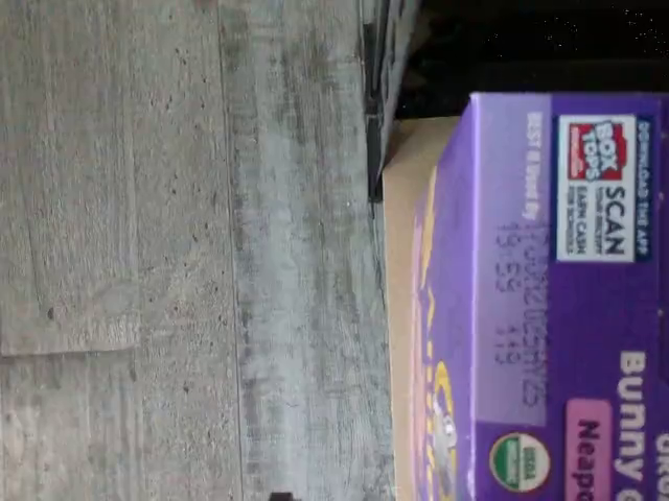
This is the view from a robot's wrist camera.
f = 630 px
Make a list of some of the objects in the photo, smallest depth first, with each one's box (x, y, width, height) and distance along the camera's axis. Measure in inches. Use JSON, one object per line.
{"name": "purple snack box", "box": [411, 94, 258, 407], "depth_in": 4.2}
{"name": "brown cardboard box", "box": [383, 117, 75, 384], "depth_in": 12.2}

